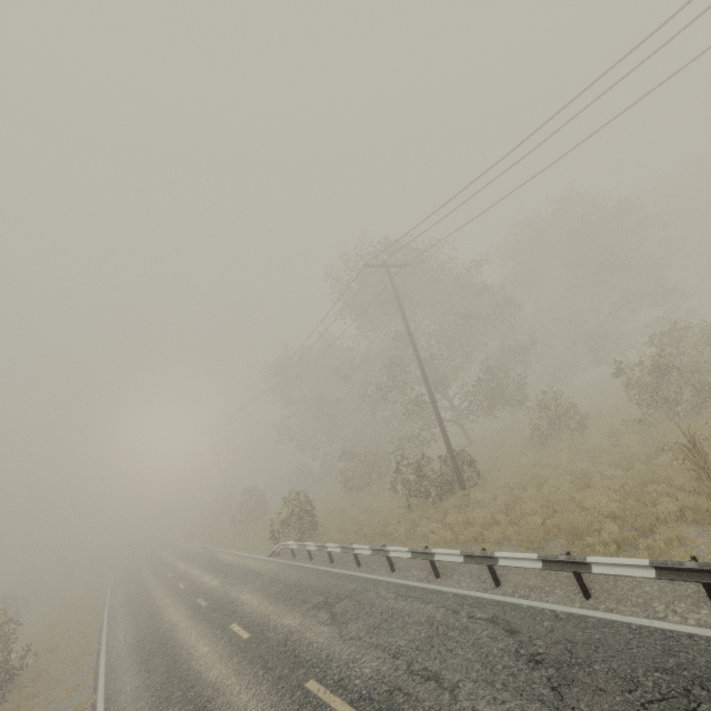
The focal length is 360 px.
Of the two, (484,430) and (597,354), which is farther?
(484,430)

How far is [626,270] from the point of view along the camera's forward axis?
2558 cm

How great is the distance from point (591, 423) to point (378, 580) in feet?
48.1

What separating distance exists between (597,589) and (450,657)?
3.22 m

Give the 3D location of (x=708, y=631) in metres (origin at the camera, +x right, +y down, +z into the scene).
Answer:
(5.01, 3.92, 5.05)

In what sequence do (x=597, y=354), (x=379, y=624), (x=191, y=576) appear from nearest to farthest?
(x=379, y=624)
(x=191, y=576)
(x=597, y=354)

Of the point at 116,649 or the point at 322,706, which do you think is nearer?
the point at 322,706

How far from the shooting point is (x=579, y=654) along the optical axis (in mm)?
5438

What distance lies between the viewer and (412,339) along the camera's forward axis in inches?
695

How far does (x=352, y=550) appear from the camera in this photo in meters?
12.7

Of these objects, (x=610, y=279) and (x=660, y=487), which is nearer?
(x=660, y=487)

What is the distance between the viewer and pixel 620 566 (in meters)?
6.10

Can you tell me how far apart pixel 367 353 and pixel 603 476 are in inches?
775

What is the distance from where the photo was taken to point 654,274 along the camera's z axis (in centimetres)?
2577

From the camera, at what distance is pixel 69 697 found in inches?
474

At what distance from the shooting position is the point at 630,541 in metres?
8.03

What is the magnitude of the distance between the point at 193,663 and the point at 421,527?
27.9 feet

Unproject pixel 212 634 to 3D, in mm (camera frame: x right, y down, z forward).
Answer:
(-4646, 9094, 11570)

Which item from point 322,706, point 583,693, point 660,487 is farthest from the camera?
point 660,487

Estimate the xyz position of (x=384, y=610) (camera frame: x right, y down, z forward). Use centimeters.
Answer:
(74, 639, 891)
